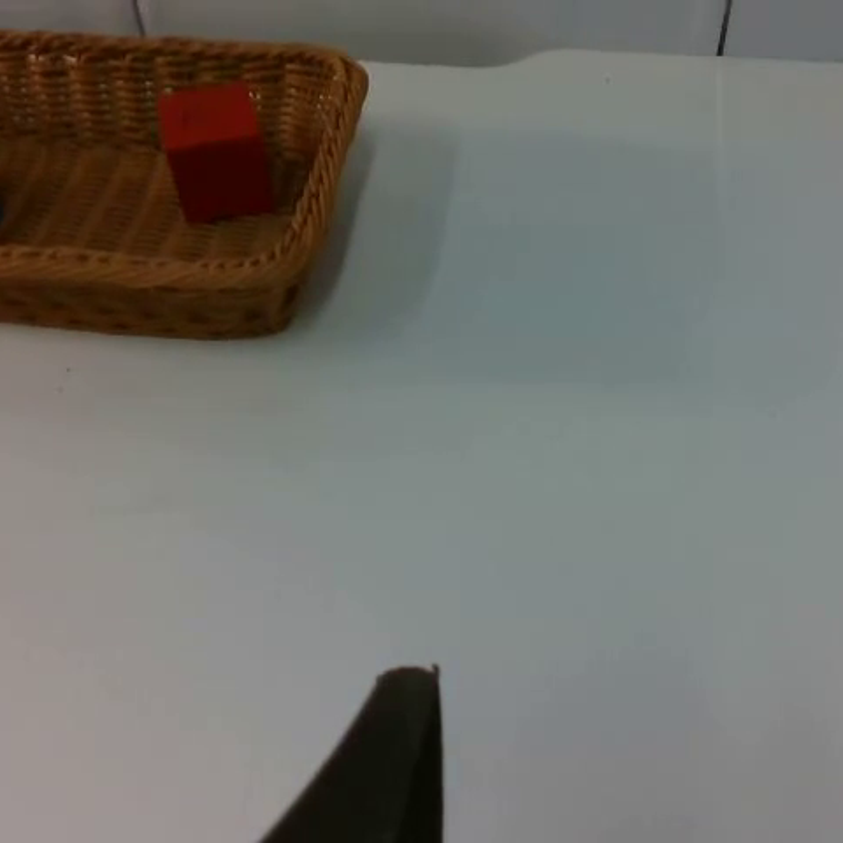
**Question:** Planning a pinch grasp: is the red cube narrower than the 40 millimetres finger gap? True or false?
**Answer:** false

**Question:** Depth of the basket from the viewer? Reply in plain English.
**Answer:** The distance from the camera to the basket is 491 millimetres.

